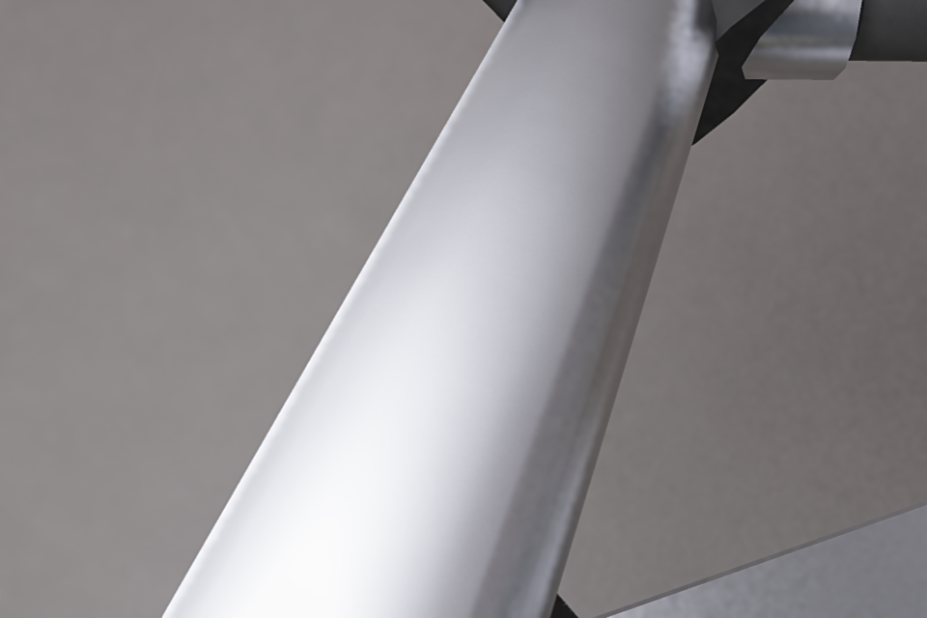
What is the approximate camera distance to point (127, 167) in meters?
1.38

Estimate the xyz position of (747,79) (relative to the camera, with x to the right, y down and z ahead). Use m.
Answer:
(0.101, -0.082, 0.612)

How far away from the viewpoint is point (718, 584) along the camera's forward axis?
64.3 cm

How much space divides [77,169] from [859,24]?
902mm

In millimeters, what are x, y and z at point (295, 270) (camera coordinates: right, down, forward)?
(-131, -30, 1346)

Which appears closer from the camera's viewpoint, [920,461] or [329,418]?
[329,418]

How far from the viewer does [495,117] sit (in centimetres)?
44.2

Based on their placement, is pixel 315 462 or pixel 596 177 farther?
pixel 596 177

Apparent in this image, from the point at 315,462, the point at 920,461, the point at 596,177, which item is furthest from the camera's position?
the point at 920,461

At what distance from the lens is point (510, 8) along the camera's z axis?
0.60 meters

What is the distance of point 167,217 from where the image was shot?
4.463ft

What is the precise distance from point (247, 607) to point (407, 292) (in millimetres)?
102

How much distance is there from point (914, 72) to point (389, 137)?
1.425 feet

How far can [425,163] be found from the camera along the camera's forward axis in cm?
44.5

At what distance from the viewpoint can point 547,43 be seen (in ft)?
1.57

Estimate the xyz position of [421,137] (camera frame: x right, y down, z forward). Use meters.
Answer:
(-0.034, -0.138, 1.387)

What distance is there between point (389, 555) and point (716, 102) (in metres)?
0.35

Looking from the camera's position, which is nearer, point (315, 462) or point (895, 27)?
point (315, 462)

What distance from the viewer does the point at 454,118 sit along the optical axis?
18.27 inches

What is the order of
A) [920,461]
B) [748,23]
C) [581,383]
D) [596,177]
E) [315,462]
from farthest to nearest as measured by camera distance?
[920,461] → [748,23] → [596,177] → [581,383] → [315,462]

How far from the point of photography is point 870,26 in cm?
58.9
